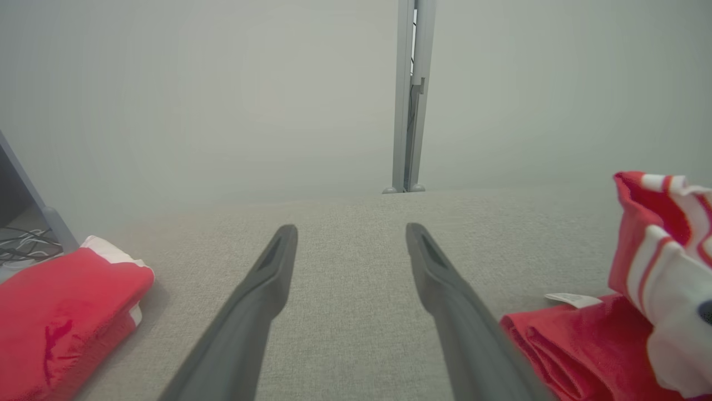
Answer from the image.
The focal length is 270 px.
estimated 3D distance, point (x=393, y=71) to point (x=82, y=133) (centimeters):
75.8
more distant: point (x=480, y=225) or point (x=82, y=133):
point (x=82, y=133)
estimated depth of point (x=348, y=260) (centimeters):
28.7
more distant of point (x=311, y=109) / point (x=292, y=336):
point (x=311, y=109)
Distance (point (x=540, y=213), point (x=348, y=260)) (centimeters):
26.6
